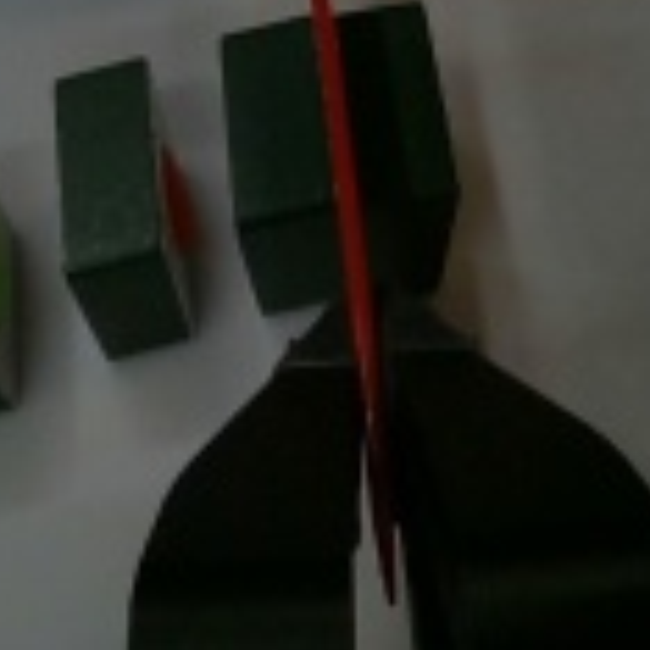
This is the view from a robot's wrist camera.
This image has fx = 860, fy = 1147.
Between the spot at pixel x=602, y=102 and the spot at pixel x=430, y=52, the one that comes first in depth is the spot at pixel x=430, y=52.
The spot at pixel x=52, y=275 and the spot at pixel x=491, y=41 are 10.6 cm apart.
The actual distance between the spot at pixel x=180, y=141 and the spot at pixel x=469, y=491 is close to 12.4 cm.
From the look of it, the spot at pixel x=502, y=458 is 9.0 cm from the camera.
From the look of it, the spot at pixel x=52, y=275 is 18.5 cm from the camera.
Looking through the camera, the spot at pixel x=469, y=491 is about 8.5 cm away.
A string stretched from the spot at pixel x=602, y=102 to the spot at pixel x=430, y=52 would measure 5.5 cm.
